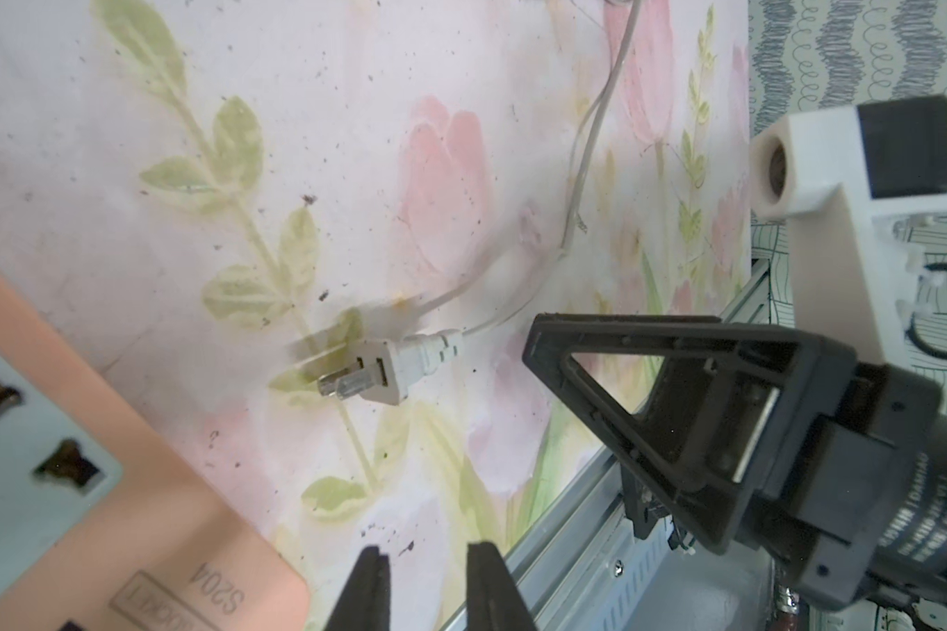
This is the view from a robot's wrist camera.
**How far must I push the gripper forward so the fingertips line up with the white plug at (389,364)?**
56 millimetres

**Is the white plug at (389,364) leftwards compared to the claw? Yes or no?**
yes

